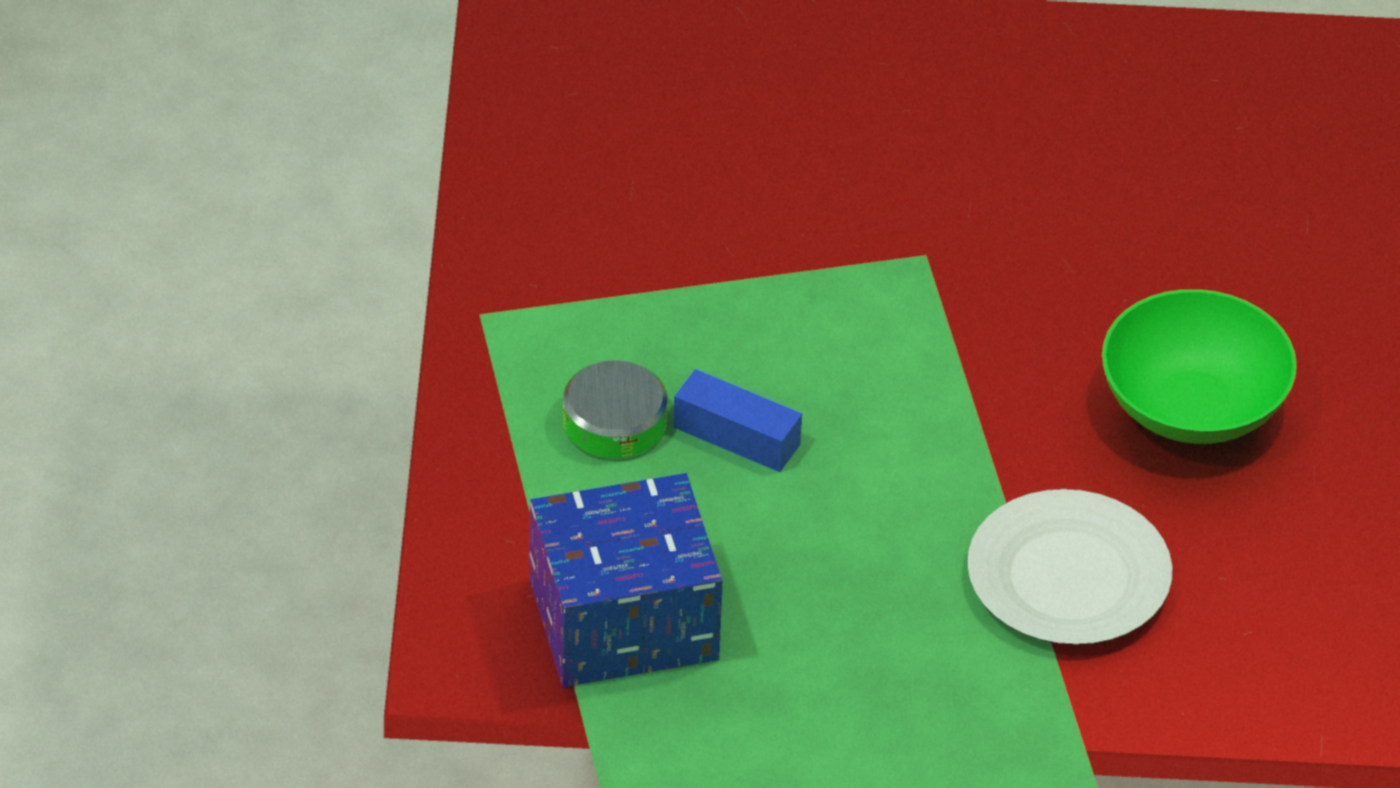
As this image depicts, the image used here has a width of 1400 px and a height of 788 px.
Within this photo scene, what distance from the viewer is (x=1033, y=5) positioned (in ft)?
18.15

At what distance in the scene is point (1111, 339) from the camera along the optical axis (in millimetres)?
5199

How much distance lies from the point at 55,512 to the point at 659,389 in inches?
43.35

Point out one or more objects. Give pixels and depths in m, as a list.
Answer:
- box (625, 579): 4.940 m
- block (737, 420): 5.138 m

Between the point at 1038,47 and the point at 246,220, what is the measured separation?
3.768 feet

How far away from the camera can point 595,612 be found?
493.2 centimetres

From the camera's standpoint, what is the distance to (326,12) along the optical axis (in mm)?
6567

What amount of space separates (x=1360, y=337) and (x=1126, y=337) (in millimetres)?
205

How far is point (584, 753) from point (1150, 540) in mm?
960

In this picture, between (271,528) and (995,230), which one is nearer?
(995,230)

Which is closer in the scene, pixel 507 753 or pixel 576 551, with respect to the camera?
pixel 576 551

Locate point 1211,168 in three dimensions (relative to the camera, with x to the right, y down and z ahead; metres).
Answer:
(0.436, -0.192, 5.402)

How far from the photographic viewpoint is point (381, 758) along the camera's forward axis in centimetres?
589.1

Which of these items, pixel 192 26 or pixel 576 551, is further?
pixel 192 26

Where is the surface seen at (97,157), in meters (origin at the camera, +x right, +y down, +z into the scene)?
(-0.609, -0.239, 6.415)

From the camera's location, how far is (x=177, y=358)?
20.436 ft

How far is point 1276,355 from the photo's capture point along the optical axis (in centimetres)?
520.9

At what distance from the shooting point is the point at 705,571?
16.233 ft
